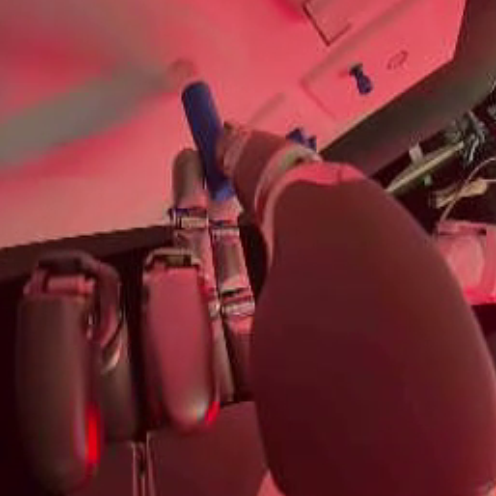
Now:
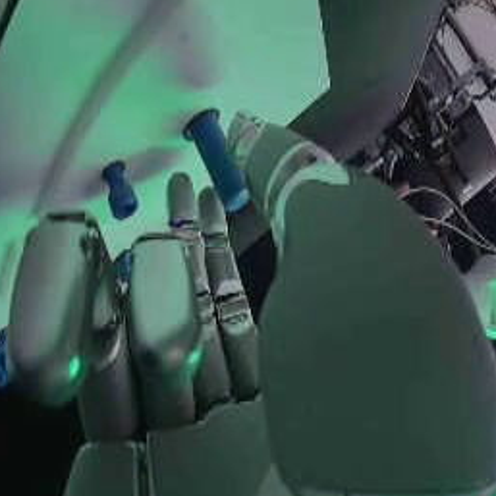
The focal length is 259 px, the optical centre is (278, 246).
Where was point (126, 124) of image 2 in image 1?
[374, 42]
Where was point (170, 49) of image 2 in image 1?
[406, 13]
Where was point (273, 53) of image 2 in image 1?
[436, 28]
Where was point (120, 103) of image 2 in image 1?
[380, 30]
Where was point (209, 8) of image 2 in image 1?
[424, 0]
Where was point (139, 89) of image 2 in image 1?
[388, 27]
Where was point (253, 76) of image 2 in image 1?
[424, 39]
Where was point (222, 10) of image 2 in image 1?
[428, 2]
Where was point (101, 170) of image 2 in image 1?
[350, 63]
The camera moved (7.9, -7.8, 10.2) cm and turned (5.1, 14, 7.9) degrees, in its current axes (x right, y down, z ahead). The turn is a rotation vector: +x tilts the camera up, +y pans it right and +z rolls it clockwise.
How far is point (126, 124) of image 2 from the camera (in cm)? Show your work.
In image 1: (374, 42)
Lens distortion: too large to triangulate
Estimated depth ~ 9.6 cm
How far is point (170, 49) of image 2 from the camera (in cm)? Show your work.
In image 1: (406, 13)
Lens distortion: too large to triangulate
Estimated depth ~ 8.4 cm
